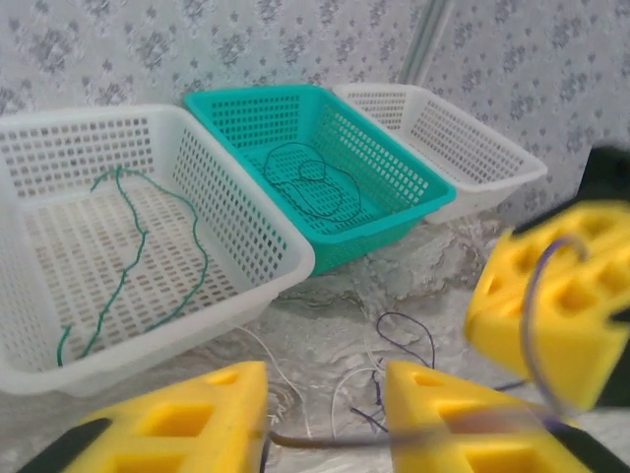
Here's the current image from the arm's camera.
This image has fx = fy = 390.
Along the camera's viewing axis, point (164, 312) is 40.7 centimetres out.
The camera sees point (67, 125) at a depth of 46.0 centimetres.
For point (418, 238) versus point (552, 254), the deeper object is point (418, 238).
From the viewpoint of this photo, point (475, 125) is 75.6 centimetres away.
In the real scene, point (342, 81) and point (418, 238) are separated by 36.0 centimetres, point to point.
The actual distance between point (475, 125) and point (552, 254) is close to 71.0 centimetres.
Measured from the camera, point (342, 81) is 75.6 centimetres away.
